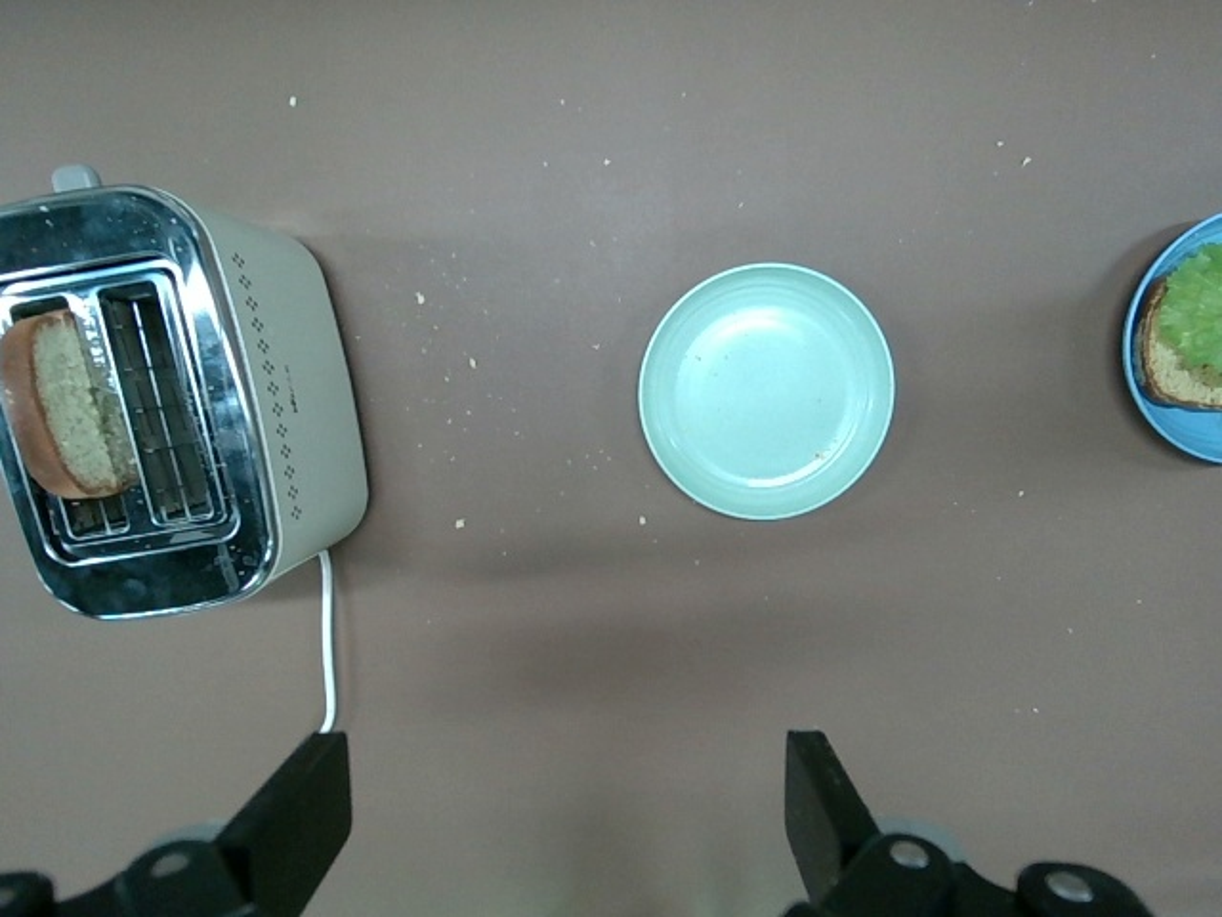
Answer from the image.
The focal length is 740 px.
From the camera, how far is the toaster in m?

0.413 m

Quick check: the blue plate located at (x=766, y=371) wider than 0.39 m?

no

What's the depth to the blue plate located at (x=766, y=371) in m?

0.589 m

